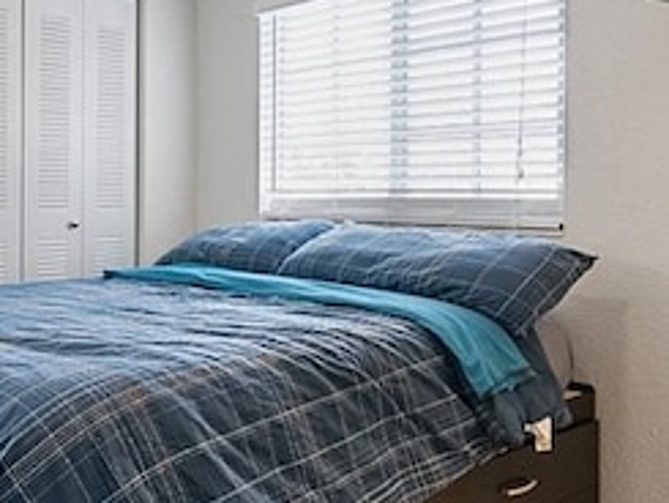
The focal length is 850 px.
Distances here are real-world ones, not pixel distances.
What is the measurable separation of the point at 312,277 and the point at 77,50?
5.37 feet

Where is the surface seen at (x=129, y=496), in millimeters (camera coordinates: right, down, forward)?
(-347, 416, 1410)

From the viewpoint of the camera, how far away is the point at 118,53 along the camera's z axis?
3.86 meters

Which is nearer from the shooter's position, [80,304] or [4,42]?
[80,304]

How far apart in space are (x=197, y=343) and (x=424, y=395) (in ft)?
1.94

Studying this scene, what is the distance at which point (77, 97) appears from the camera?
368 centimetres

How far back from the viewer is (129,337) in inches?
76.3

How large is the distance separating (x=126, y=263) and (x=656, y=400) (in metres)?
2.24

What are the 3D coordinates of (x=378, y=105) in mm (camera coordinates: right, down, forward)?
(147, -574, 3498)

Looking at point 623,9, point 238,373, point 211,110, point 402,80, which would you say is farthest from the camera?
point 211,110

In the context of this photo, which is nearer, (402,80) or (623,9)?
(623,9)

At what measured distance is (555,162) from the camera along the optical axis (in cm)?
305

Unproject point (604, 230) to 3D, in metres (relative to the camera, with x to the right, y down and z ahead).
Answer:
(0.80, -0.06, 2.93)

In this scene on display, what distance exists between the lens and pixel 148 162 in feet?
13.1

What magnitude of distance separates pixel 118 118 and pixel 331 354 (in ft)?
7.55

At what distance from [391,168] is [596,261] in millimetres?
862

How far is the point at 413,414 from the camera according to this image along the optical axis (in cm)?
212

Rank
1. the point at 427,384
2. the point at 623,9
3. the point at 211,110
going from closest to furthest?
1. the point at 427,384
2. the point at 623,9
3. the point at 211,110

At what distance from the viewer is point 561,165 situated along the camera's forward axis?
303cm

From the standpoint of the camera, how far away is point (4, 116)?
11.1ft

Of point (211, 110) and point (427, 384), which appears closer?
point (427, 384)

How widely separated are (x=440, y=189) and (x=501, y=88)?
1.33 feet

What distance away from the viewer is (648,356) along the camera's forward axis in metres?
2.86
